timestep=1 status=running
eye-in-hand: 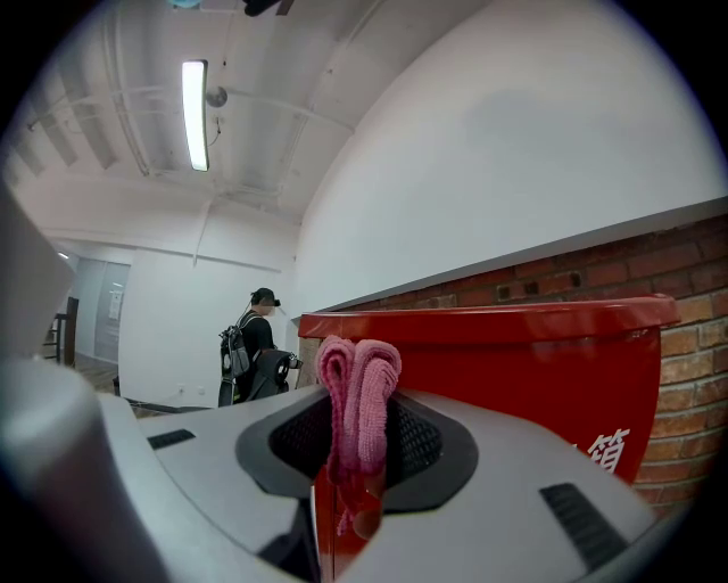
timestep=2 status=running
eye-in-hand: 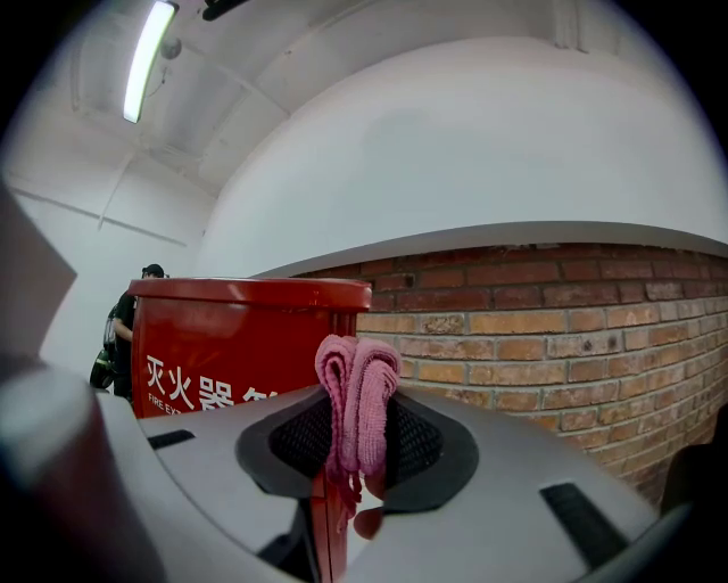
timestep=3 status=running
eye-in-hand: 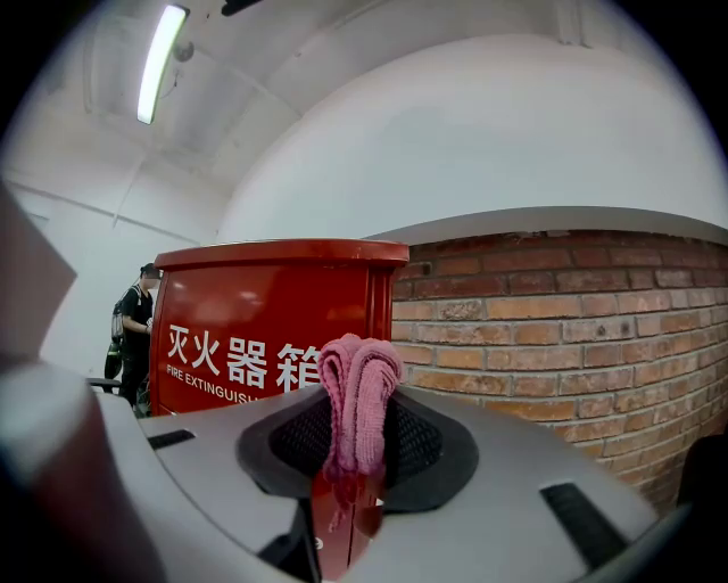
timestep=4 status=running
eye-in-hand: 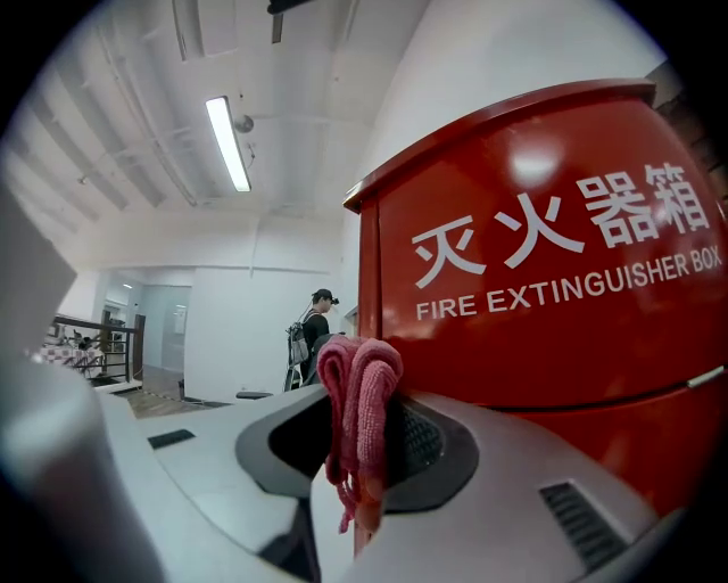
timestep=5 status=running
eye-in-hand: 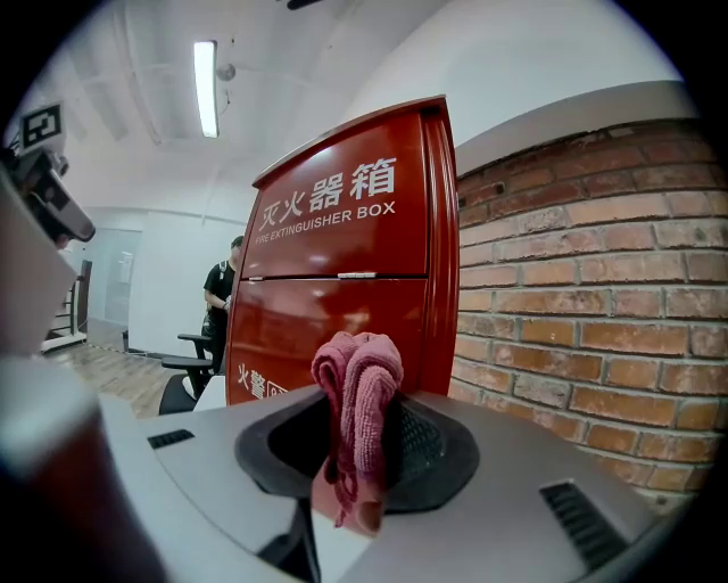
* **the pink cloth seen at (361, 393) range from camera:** 0.08 metres
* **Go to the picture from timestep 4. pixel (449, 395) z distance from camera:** 0.09 metres
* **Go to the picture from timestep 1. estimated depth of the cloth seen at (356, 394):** 0.08 metres
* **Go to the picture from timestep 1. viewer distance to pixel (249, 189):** 2.07 metres
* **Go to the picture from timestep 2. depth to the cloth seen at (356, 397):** 0.08 metres
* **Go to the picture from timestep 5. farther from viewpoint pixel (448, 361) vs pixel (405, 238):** pixel (405, 238)
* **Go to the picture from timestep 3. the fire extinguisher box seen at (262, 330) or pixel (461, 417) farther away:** the fire extinguisher box seen at (262, 330)
